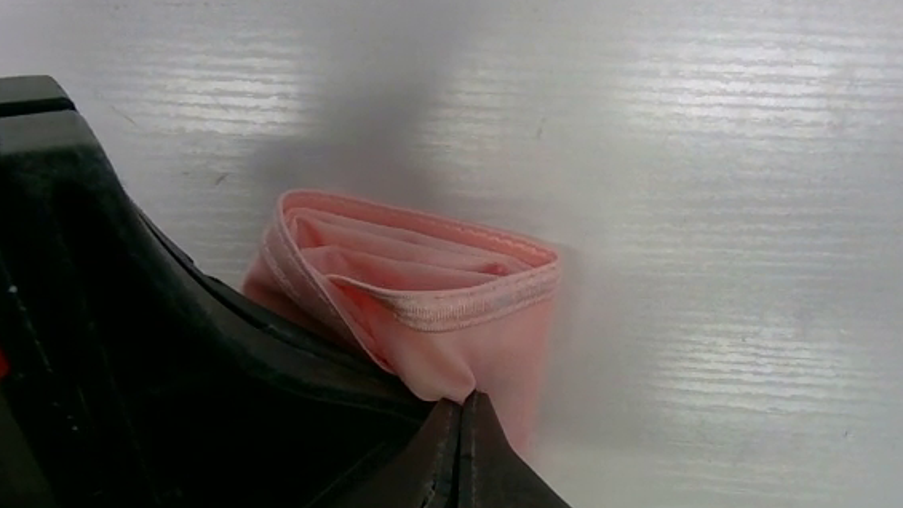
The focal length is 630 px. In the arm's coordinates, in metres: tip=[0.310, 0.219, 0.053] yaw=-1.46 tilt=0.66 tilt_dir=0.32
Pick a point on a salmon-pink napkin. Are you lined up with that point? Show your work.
Salmon-pink napkin: pixel (443, 299)
Where the gripper would land if lowered vertically: (485, 373)
Gap right in the image ~ -0.004 m
Gap up in the image ~ 0.027 m
Image right, in the arm's axes = (cos(yaw), sin(yaw)) = (cos(-1.46), sin(-1.46)) = (0.111, -0.994)
Image up, in the arm's axes = (-sin(yaw), cos(yaw)) = (0.994, 0.111)
Move = gap right * image right + gap up * image up = -0.004 * (0.111, -0.994) + 0.027 * (0.994, 0.111) = (0.026, 0.007) m
Target = tip + move = (0.310, 0.219) + (0.026, 0.007) = (0.336, 0.226) m
Distance to move = sqrt(0.026**2 + 0.007**2) = 0.027 m
Lined up (within 0.02 m)? 0.027 >= 0.02, so no
